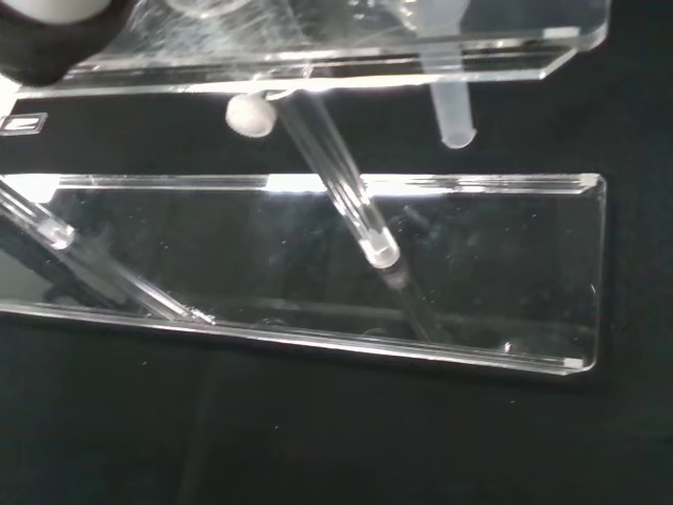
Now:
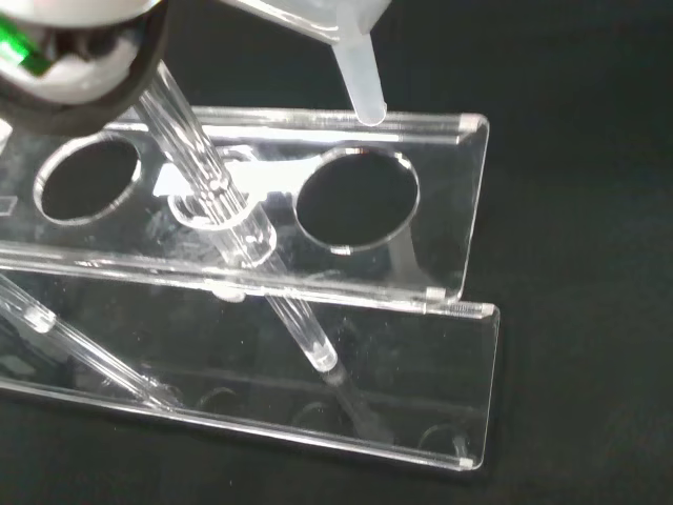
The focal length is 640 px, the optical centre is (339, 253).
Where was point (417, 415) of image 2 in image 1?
[504, 311]
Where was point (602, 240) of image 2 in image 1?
out of view
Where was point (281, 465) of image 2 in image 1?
[337, 379]
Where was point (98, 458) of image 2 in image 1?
[126, 381]
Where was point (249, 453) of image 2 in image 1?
[299, 367]
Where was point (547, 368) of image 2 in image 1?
out of view
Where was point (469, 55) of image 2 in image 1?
out of view
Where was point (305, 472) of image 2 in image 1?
[367, 386]
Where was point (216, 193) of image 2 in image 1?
out of view
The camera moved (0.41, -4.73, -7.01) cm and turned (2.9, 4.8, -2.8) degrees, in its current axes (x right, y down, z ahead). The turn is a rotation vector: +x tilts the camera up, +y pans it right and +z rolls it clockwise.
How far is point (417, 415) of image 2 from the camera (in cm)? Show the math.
Match in image 1: (504, 311)
Lens distortion: small
With the camera's turn undone = (504, 311) rotated by (-2.9, -4.8, 2.8) degrees = (445, 349)
Parallax in y = 349 - 415 = -66 px
Pixels from centre = 349 - 253 = 96 px
Depth = (focal length * move down - pixels from centre * move ahead) / parallax = (640 * (-4.73) - 96 * (-7.01)) / (-66) = (-3027.2 - (-672.96)) / (-66) = -2354.24 / (-66) = 35.7 cm
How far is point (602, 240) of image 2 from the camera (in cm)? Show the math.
Match in image 1: out of view, so can't triangulate
Estimated depth ~ 39.1 cm
